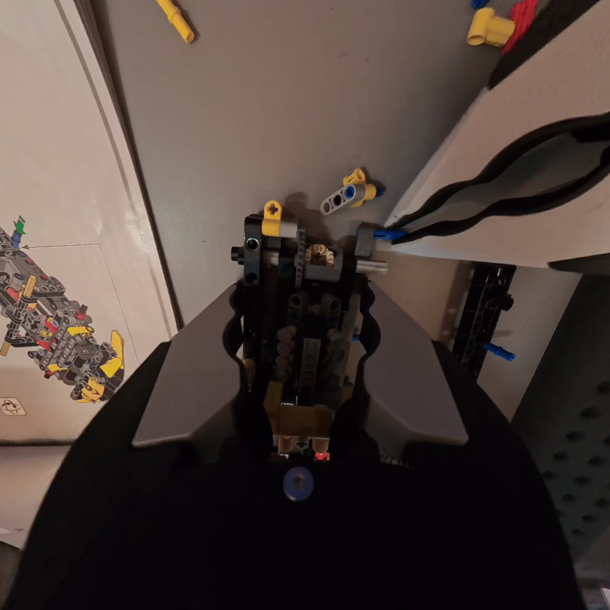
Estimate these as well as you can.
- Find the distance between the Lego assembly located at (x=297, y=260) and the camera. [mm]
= 124
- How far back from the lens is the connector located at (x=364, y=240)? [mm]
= 134
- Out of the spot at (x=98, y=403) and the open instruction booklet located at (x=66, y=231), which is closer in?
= open instruction booklet located at (x=66, y=231)
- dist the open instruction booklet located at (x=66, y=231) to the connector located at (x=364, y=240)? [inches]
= 6.3
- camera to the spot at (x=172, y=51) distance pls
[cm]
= 10.9
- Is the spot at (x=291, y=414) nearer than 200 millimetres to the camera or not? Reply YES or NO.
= YES.
